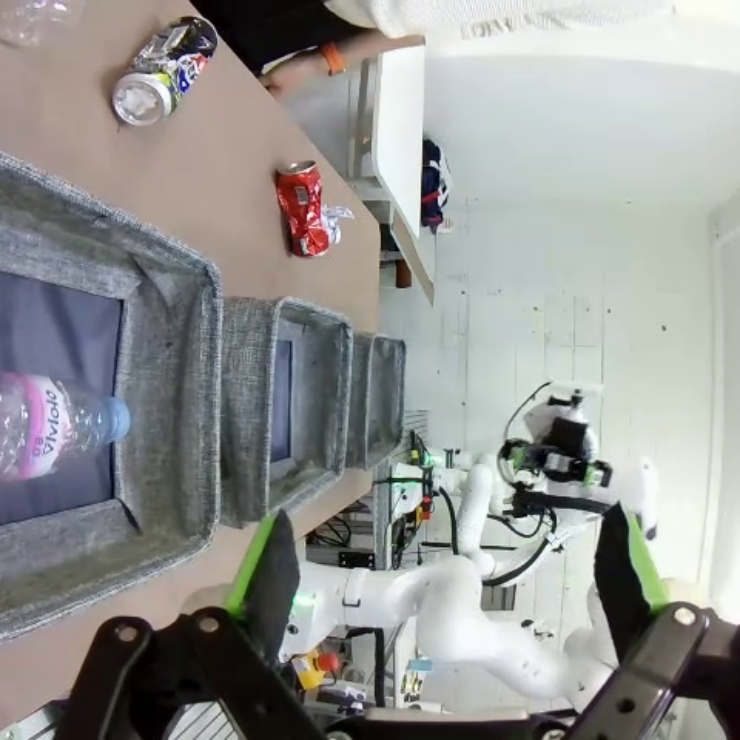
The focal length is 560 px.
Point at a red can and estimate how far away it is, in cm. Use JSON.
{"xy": [298, 181], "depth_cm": 67.2}
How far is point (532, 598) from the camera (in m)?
3.336
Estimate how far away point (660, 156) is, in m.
2.587
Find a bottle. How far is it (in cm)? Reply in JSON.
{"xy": [6, 427], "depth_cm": 23.1}
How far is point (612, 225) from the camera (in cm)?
334.5
